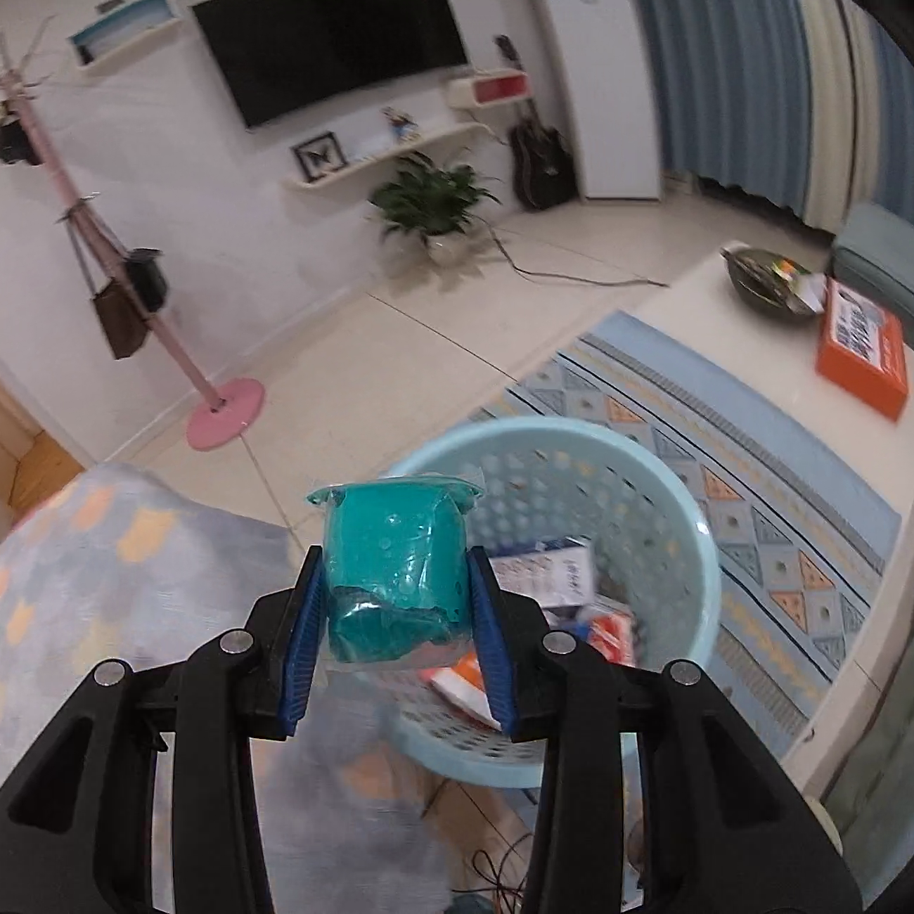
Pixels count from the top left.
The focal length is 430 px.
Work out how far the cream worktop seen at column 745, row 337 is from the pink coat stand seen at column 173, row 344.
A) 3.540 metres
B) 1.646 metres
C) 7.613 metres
B
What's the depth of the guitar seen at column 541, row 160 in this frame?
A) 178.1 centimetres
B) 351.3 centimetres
A
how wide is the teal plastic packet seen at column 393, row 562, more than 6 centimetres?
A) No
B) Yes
A
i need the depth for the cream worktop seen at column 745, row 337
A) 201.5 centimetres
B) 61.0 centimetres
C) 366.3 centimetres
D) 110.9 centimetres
B
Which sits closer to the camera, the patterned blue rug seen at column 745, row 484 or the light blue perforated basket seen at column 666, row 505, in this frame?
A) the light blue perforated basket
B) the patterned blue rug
A
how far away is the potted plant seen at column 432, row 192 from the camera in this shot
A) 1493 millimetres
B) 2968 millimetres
A
